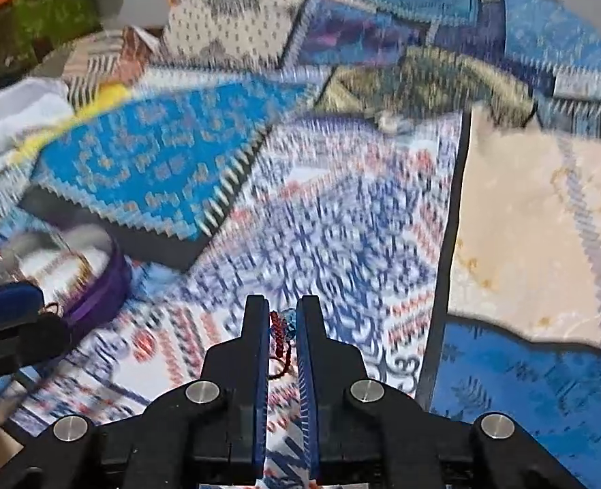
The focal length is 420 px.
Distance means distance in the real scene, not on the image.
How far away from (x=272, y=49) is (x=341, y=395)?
0.579 metres

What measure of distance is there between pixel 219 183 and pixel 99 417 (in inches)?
8.01

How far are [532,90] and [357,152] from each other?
0.293 m

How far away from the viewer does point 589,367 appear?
168 millimetres

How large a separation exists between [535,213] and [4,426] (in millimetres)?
336

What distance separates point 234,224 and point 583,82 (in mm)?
519

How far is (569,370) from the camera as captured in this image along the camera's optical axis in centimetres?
16.8

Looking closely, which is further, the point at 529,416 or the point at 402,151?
the point at 402,151

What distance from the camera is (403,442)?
0.226 ft

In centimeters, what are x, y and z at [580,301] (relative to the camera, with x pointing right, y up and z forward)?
(15.8, -3.5, 19.7)

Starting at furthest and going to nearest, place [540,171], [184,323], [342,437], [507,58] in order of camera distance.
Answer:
[507,58]
[540,171]
[184,323]
[342,437]

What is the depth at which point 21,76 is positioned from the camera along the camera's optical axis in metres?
1.314

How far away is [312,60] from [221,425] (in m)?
0.592

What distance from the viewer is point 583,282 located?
0.207 meters

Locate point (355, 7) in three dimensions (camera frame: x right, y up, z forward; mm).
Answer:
(95, 383, 605)

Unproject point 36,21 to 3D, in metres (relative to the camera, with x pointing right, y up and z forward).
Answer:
(-0.983, 0.816, 1.181)

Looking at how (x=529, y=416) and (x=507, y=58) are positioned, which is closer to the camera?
(x=529, y=416)

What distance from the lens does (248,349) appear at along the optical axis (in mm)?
95

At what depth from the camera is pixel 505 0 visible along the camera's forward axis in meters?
0.589

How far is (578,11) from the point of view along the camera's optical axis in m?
1.076

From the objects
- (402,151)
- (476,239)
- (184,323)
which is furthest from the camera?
(402,151)

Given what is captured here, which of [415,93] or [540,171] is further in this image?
[415,93]

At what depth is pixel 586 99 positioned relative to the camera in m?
0.435
